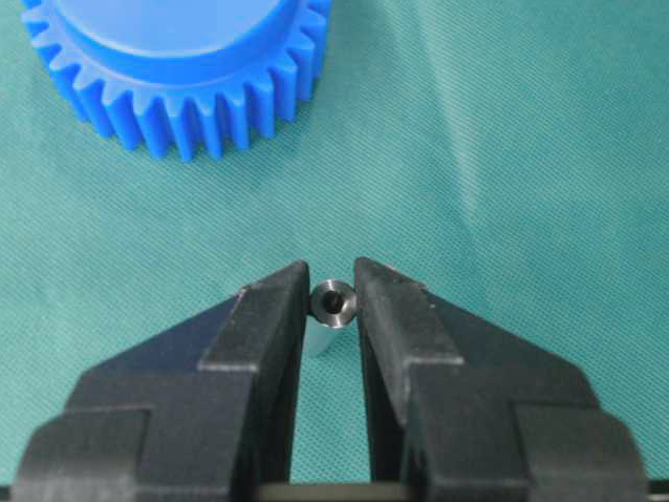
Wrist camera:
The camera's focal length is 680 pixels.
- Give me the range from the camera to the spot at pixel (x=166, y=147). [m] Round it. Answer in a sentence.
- Looking through the camera, the spot at pixel (x=166, y=147) is about 0.21 m away.
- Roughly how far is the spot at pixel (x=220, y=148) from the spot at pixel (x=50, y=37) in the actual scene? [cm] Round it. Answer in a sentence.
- The straight-line distance between the spot at pixel (x=220, y=148) and the spot at pixel (x=50, y=37) is 6 cm.
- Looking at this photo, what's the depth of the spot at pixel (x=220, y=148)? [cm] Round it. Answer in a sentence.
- The spot at pixel (x=220, y=148) appears at a camera distance of 21 cm.
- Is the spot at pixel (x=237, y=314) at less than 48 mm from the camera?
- No.
